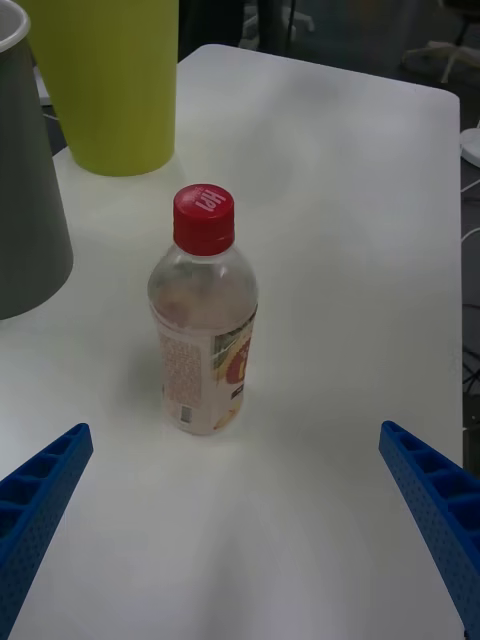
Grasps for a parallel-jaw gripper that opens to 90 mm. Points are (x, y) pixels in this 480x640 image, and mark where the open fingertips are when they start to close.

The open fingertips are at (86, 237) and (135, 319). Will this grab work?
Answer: No

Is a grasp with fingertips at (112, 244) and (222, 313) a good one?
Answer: No

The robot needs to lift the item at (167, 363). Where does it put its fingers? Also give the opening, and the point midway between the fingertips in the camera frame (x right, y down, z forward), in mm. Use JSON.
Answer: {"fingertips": [[148, 241], [259, 261]], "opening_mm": 62, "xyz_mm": [-19, -38, 212]}

